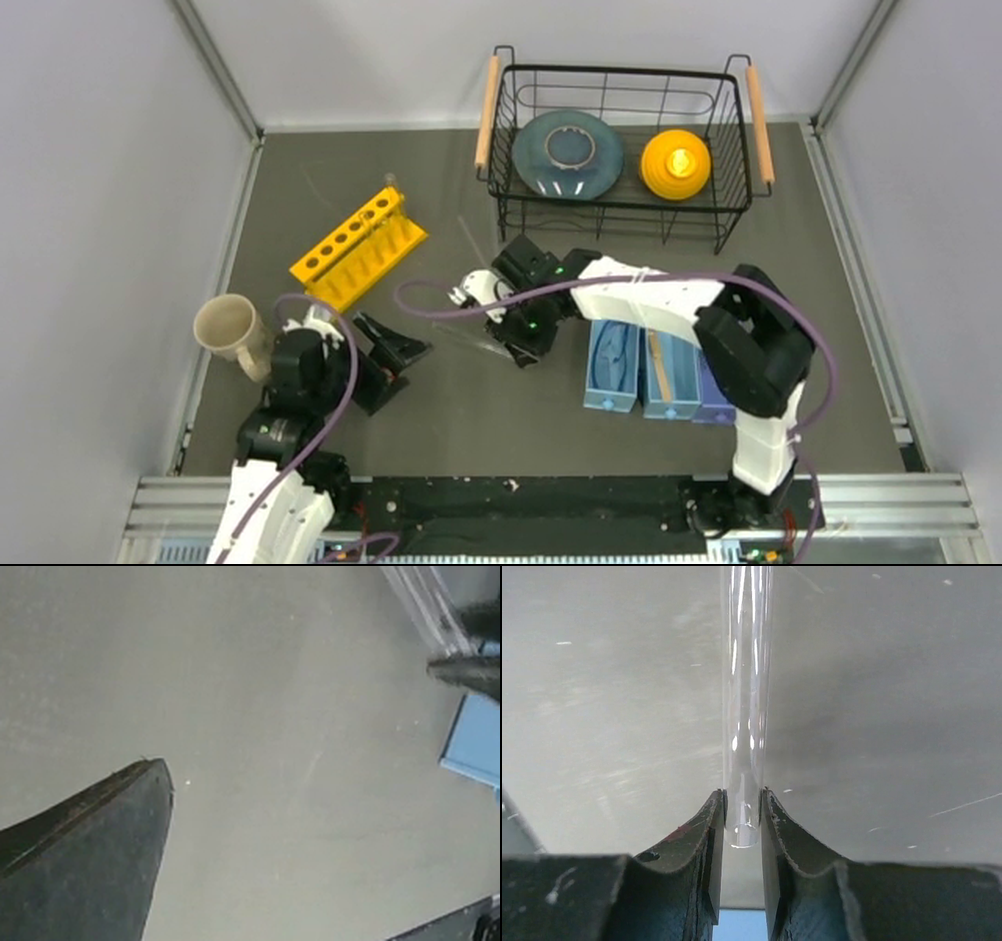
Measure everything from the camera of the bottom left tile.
Next: pixel (x=144, y=818) or pixel (x=334, y=858), which is closer to the camera? pixel (x=144, y=818)
the depth at pixel (x=432, y=636), in metres? 0.310
Would you say pixel (x=94, y=712) sits under 0.4 meters away from the camera? Answer yes or no. Yes.
Can you tell if pixel (x=415, y=734) is closer to the camera than pixel (x=150, y=794)? Answer yes or no. No.
What is the true 3D distance from pixel (x=94, y=712) to pixel (x=432, y=636), in metres? 0.159
What depth does the camera see pixel (x=274, y=864) at, in metres? 0.315
Judging from the image, how far is pixel (x=144, y=818) from pixel (x=334, y=858), in metres? 0.221
